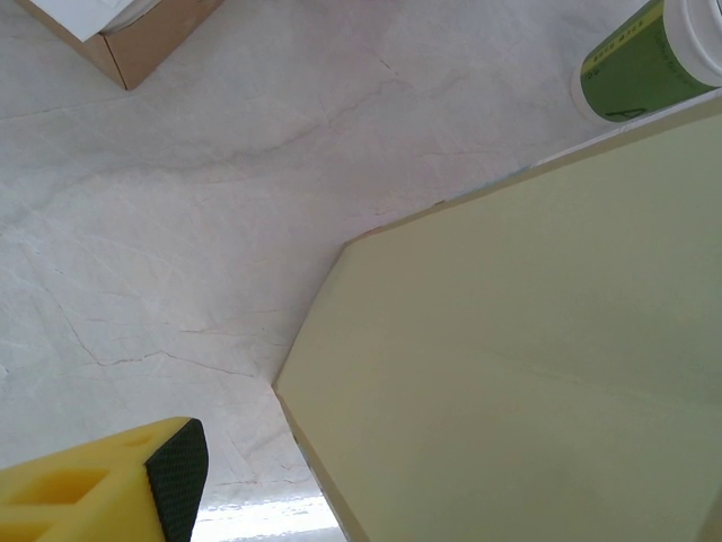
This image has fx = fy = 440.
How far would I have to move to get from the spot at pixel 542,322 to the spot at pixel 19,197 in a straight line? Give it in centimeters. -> 29.8 cm
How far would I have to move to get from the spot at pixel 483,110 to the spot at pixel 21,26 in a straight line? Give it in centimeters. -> 31.8 cm
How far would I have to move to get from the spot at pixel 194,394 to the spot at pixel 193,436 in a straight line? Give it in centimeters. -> 20.8 cm
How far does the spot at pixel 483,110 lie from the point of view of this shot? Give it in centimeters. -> 35.3 cm
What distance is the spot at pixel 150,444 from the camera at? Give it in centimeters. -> 7.6 cm
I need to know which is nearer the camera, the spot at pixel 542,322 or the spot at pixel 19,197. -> the spot at pixel 542,322
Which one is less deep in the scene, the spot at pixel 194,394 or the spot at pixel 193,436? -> the spot at pixel 193,436
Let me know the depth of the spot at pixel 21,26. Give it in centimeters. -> 26.8 cm
